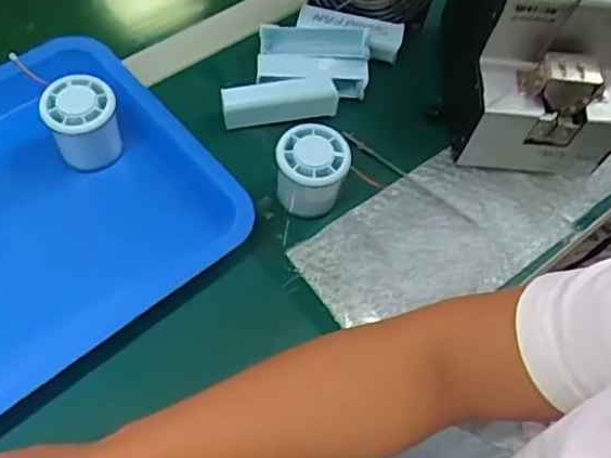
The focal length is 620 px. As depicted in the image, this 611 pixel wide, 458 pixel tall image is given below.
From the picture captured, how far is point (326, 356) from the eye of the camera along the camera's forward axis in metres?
0.397

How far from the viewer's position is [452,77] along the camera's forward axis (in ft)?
1.950

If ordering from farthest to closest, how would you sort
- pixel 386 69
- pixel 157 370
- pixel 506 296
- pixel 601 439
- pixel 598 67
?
pixel 386 69, pixel 598 67, pixel 157 370, pixel 506 296, pixel 601 439

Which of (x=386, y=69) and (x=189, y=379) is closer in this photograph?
(x=189, y=379)

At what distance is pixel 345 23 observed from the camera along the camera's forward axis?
0.580m

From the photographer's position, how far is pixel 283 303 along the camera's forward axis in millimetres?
481

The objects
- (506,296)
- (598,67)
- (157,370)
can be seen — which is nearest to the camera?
(506,296)

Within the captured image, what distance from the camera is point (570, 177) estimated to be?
0.557 meters

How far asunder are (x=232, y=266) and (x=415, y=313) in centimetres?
14.4

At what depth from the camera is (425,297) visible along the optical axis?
0.490 meters

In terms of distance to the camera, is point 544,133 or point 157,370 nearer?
point 157,370

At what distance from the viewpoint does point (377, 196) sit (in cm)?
52.6

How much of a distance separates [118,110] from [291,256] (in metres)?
0.196

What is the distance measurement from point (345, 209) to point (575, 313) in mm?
223

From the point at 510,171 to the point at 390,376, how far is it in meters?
0.262

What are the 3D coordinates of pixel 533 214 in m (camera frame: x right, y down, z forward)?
(0.195, -0.012, 0.542)

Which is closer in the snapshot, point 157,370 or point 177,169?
point 157,370

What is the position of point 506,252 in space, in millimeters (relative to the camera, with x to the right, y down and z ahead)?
(164, 20, 516)

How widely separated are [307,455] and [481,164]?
11.70 inches

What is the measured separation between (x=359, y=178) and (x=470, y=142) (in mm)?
98

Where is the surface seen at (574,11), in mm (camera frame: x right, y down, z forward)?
(198, -160, 471)

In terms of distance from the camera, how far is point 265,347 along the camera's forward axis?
1.551 feet

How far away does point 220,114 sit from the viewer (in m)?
0.561
